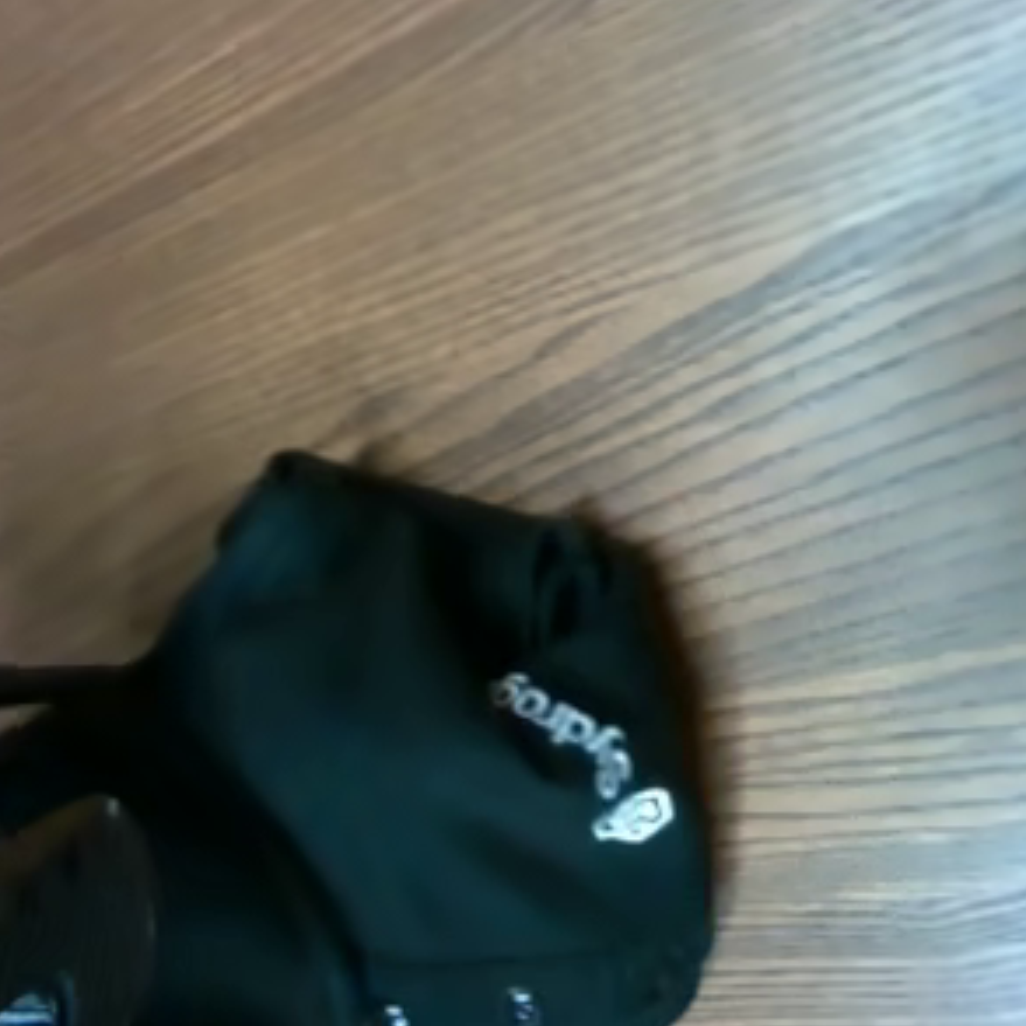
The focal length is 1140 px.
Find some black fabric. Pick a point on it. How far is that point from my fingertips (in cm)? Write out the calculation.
Where the fingertips would meet: pixel (677, 864), depth ≈ 9.5 cm
Black fabric: pixel (390, 593), depth ≈ 32.1 cm
Forward = object depth - fingertip depth = 32.1 - 9.5 = 22.6 cm
Right of the fingertips ≈ -8.1 cm
Down from the fingertips ≈ 0.7 cm
Total distance = √(forward² + right² + down²) = √(22.6² + (-8.1)² + 0.7²) = 24.0 cm
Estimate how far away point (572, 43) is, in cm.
31.4
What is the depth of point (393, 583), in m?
0.323
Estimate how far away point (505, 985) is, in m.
0.320
